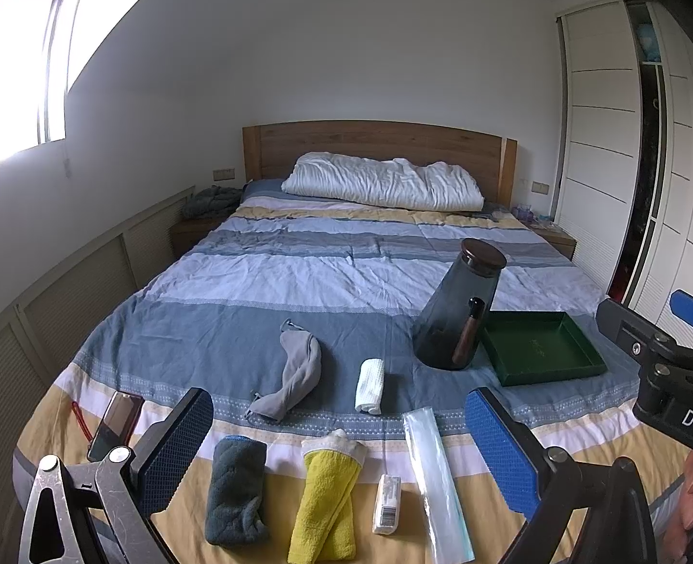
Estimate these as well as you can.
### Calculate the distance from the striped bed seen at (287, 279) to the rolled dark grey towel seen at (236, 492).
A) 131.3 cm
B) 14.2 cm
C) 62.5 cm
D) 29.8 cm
C

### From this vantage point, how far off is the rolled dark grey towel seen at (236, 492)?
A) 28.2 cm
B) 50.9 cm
A

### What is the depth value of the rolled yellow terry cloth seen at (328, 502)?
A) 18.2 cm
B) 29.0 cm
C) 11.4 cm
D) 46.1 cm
B

